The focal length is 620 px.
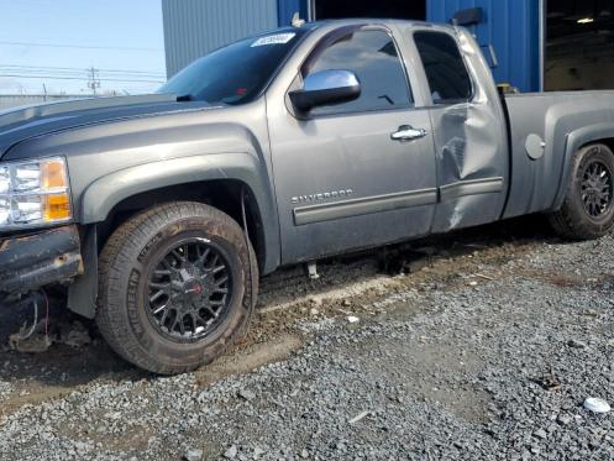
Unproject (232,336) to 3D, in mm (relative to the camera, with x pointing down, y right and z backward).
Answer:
(572, -400, -3330)

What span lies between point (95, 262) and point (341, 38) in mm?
2104

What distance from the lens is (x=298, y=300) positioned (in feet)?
14.0

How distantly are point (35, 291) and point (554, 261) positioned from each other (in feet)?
12.8

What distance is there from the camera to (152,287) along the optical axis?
308cm

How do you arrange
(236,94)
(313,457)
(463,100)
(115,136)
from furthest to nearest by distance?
1. (463,100)
2. (236,94)
3. (115,136)
4. (313,457)

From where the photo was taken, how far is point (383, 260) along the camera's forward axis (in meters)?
5.07

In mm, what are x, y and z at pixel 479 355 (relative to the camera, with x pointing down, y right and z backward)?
(651, 903, -3278)

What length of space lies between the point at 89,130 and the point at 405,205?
2.06 metres

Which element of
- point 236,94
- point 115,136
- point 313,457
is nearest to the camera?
point 313,457

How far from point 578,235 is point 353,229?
106 inches

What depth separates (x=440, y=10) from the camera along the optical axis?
9.25 m

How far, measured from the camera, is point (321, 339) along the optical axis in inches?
140

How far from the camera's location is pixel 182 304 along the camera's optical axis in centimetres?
316

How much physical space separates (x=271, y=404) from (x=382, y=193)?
162 cm

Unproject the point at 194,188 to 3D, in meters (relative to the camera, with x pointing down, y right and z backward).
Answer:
(-0.23, -0.61, -3.34)

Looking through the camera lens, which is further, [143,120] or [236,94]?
[236,94]

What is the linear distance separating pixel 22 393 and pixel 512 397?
235 cm

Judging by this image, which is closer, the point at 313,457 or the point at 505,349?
the point at 313,457

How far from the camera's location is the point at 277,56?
3769mm

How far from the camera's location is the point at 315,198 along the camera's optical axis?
3611mm

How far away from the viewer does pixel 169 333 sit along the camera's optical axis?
3.12 m

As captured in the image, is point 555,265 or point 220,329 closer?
point 220,329
